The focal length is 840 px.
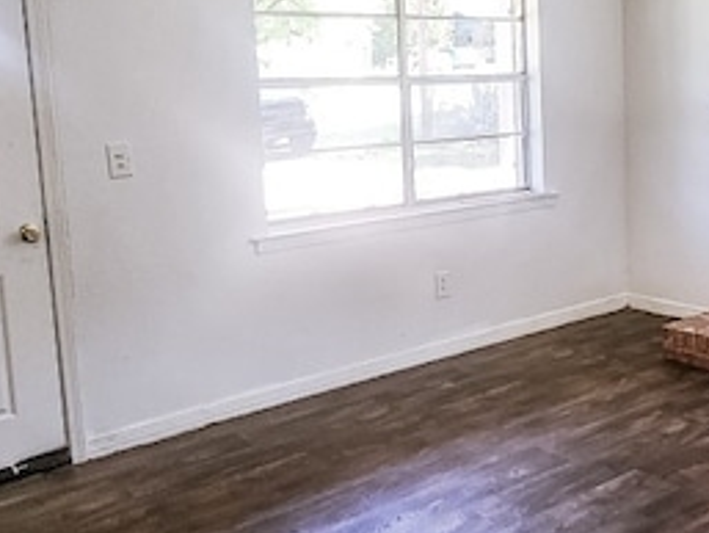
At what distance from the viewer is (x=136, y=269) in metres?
3.59

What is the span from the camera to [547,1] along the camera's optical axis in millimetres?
4575

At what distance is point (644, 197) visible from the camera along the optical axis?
16.3ft

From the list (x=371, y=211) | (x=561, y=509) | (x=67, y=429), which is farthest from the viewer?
(x=371, y=211)

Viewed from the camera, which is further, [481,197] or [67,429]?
[481,197]

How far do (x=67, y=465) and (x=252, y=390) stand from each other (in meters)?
0.80

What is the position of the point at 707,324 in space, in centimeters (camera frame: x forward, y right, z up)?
(412, 180, -29)

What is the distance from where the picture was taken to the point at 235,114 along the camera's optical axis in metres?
3.73

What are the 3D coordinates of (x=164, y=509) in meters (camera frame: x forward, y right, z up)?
(3.12, -0.64, -0.83)

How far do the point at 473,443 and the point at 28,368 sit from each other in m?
1.74

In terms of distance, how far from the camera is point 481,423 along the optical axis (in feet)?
11.8

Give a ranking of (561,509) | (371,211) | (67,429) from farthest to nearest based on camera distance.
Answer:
(371,211) > (67,429) > (561,509)

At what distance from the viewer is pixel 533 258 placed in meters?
4.76

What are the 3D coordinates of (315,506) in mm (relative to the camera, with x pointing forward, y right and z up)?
(3040, -113, -824)

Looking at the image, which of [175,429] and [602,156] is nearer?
[175,429]

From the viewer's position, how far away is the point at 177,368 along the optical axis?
376cm

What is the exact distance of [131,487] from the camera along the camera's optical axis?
3.32 meters

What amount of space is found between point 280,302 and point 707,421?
194cm

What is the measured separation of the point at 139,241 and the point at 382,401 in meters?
1.29

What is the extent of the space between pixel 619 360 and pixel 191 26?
8.55 feet

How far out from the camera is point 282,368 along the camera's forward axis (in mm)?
4029

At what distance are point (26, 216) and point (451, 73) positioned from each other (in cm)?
221

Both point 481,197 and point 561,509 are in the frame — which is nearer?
point 561,509
